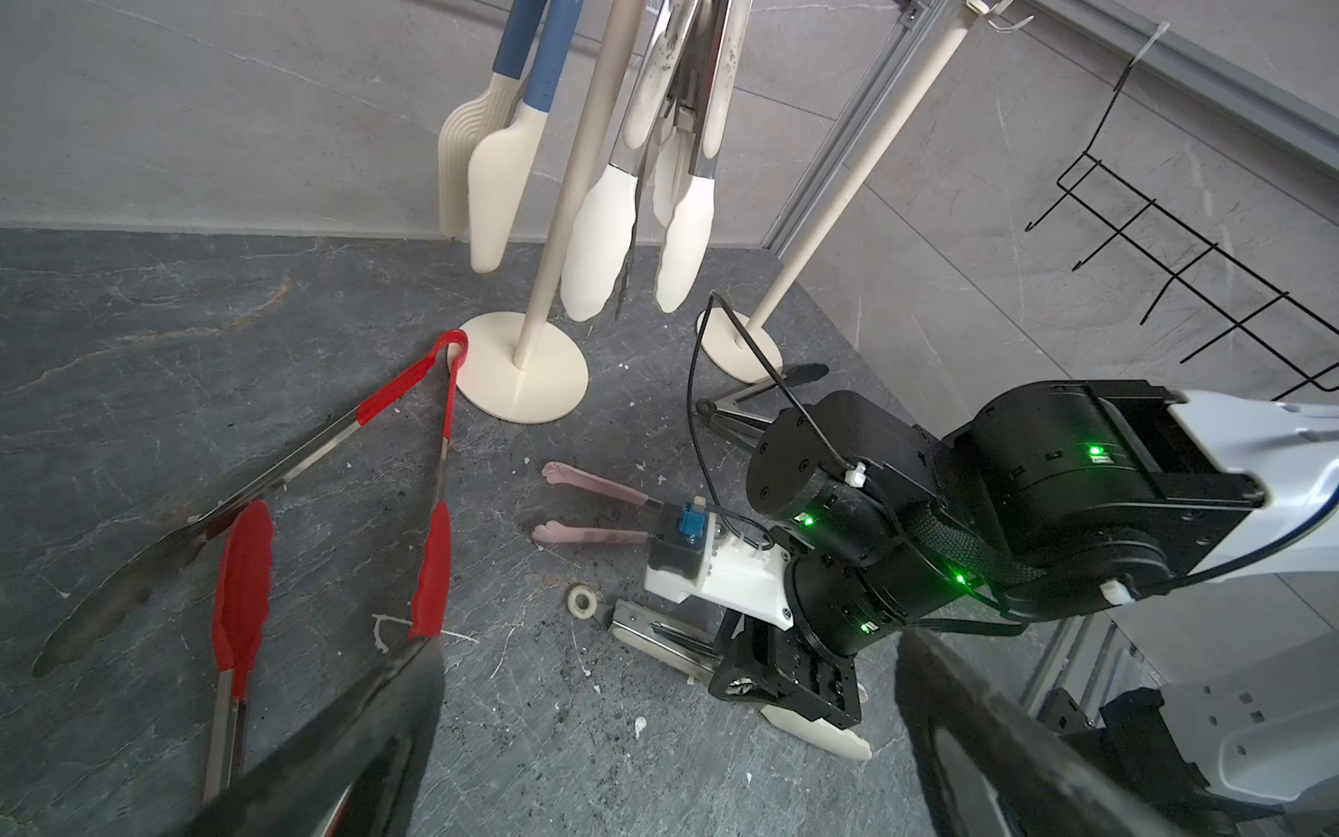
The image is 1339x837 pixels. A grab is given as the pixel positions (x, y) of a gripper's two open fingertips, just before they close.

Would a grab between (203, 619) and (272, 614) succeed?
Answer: Yes

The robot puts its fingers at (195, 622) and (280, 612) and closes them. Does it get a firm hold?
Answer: Yes

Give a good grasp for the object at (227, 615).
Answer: [[200, 605], [282, 596]]

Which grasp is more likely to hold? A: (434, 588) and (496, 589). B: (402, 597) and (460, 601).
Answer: B

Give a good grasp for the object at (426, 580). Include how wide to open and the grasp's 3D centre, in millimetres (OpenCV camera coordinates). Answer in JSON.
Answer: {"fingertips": [[403, 572], [466, 575]], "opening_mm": 37, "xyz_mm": [-151, 105, 303]}

